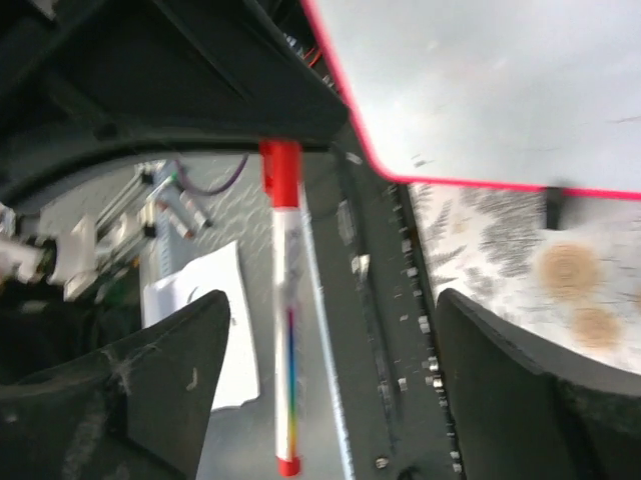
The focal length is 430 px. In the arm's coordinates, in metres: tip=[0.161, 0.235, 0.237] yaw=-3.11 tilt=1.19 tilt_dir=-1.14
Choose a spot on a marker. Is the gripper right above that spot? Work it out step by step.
Marker: at (281, 152)
Going straight down, the gripper lands at: (554, 304)
Gap right in the picture ≈ -0.012 m
Gap up in the picture ≈ 0.051 m
Picture right, in the arm's axes = (cos(yaw), sin(yaw)) = (cos(-3.11), sin(-3.11)) = (-1.000, -0.032)
Picture up, in the arm's axes = (-sin(yaw), cos(yaw)) = (0.032, -1.000)
Move = gap right * picture right + gap up * picture up = -0.012 * (-1.000, -0.032) + 0.051 * (0.032, -1.000) = (0.014, -0.051) m
Target = tip + move = (0.161, 0.235) + (0.014, -0.051) = (0.175, 0.184) m
Length of the move = sqrt(0.014^2 + (-0.051)^2) = 0.053 m
Lined up (within 0.02 m)? 0.053 >= 0.02, so no
